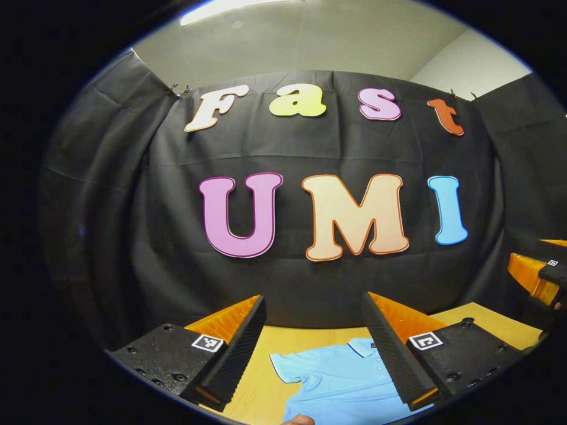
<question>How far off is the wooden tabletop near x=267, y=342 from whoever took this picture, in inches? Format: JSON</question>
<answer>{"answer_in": 18.6}</answer>
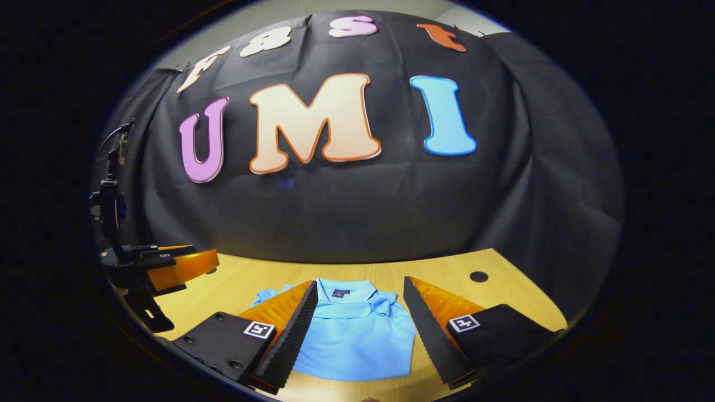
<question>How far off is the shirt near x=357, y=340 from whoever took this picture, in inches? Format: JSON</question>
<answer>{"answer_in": 8.8}</answer>
